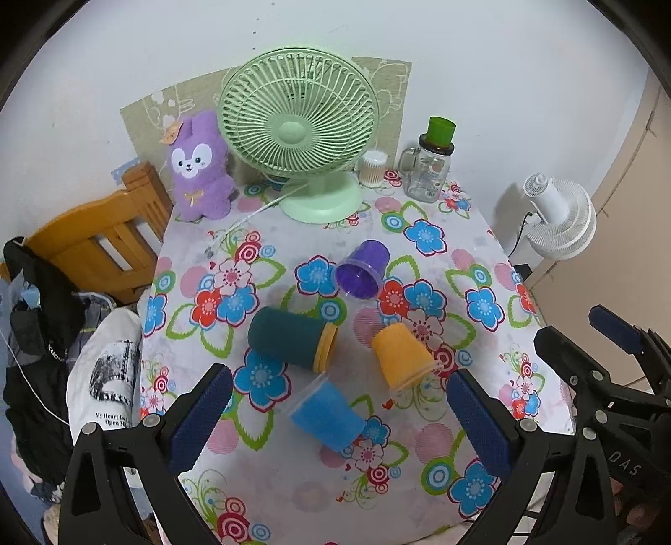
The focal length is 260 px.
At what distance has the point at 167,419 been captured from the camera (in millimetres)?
67

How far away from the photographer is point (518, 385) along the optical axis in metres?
0.32

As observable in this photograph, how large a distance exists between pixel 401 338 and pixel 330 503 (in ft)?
0.78

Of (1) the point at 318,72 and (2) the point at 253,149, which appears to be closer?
(1) the point at 318,72

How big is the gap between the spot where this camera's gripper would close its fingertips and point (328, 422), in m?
0.16

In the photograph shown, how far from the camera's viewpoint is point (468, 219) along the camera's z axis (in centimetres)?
49.7

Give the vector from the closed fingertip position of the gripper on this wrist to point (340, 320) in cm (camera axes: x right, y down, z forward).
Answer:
(0.5, 0.6, 24.5)

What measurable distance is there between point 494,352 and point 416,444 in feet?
0.62

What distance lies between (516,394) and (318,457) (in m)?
0.31

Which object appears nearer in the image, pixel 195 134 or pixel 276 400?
pixel 276 400

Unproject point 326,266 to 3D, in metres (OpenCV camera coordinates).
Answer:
(-0.019, -0.043, 0.423)

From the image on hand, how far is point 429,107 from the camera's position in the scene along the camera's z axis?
44.4 cm

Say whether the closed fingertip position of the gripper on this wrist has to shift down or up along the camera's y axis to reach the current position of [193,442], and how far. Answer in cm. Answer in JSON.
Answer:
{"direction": "down", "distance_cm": 2.0}

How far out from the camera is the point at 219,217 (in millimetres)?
477

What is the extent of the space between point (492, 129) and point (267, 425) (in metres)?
0.81

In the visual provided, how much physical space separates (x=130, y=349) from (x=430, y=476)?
2.142ft

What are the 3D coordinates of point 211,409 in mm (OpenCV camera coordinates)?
(-52, 48, 89)

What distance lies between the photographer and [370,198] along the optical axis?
51.5 cm

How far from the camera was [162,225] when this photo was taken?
504 millimetres

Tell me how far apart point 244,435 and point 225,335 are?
0.15 m

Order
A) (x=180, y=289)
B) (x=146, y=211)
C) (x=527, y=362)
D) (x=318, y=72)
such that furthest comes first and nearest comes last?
(x=146, y=211) → (x=180, y=289) → (x=527, y=362) → (x=318, y=72)

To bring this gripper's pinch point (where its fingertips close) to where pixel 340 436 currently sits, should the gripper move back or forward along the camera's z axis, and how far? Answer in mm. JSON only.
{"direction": "forward", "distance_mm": 119}

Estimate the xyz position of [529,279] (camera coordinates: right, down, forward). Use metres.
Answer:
(1.146, -0.076, 1.233)

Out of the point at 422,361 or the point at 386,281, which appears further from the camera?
the point at 386,281

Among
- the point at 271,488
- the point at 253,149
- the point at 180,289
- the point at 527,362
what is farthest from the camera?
the point at 180,289

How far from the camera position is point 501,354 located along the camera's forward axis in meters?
0.35

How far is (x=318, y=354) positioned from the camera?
29.6 cm
